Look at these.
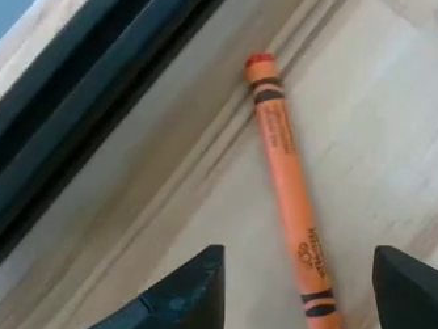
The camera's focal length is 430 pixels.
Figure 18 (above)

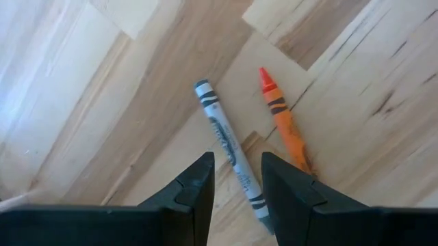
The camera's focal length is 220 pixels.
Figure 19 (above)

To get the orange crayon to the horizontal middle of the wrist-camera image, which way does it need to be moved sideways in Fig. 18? Left.
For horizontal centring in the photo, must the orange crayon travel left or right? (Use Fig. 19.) Left.
